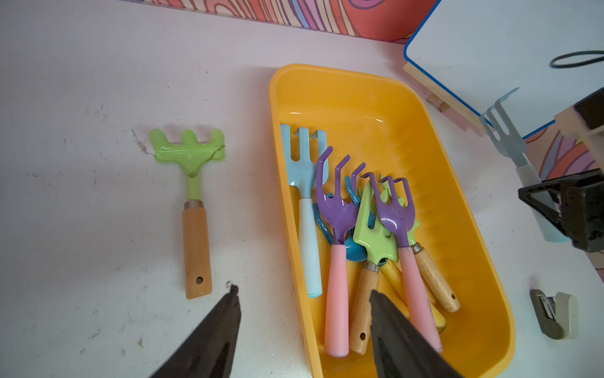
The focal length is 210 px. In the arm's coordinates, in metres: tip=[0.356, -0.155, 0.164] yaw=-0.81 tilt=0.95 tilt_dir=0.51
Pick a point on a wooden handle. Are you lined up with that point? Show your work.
Wooden handle: pixel (359, 332)
Where the gripper would land if lowered vertically: (256, 298)
Offset right in the image ≈ 0.108 m
Offset up in the image ≈ -0.033 m
Image right, in the arm's axes = (cos(yaw), sin(yaw)) = (cos(-0.81), sin(-0.81)) = (0.689, -0.724)
Image up, in the arm's axes = (-sin(yaw), cos(yaw)) = (0.724, 0.689)
Move = offset right * image right + offset up * image up = 0.108 * (0.689, -0.724) + (-0.033) * (0.724, 0.689) = (0.051, -0.101) m
Goal = tip + move = (0.356, -0.155) + (0.051, -0.101) = (0.407, -0.256) m
Length of the move = sqrt(0.051^2 + (-0.101)^2) = 0.113 m
Lined up (within 0.02 m)? 0.113 >= 0.02, so no
